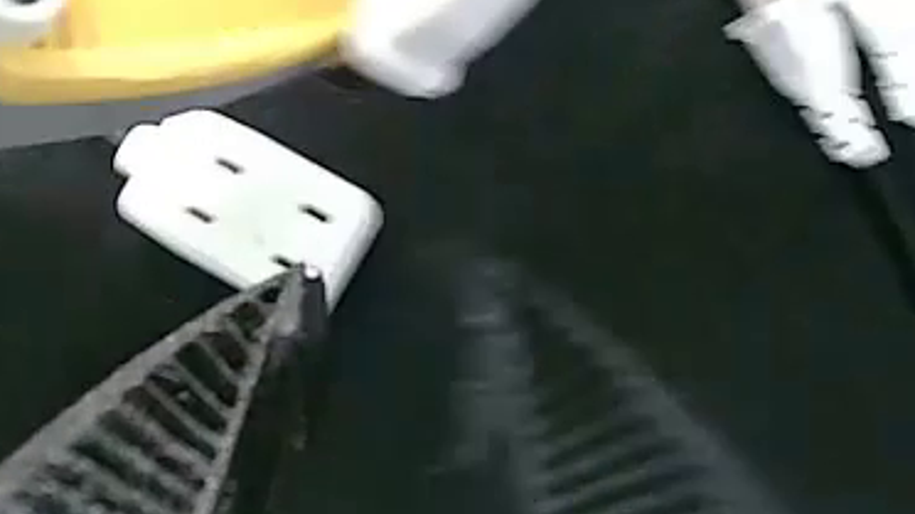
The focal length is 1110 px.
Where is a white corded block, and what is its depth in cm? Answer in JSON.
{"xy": [232, 200], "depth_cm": 23.8}
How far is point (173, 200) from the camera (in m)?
0.238
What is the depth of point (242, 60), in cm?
12.9
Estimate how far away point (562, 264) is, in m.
0.238
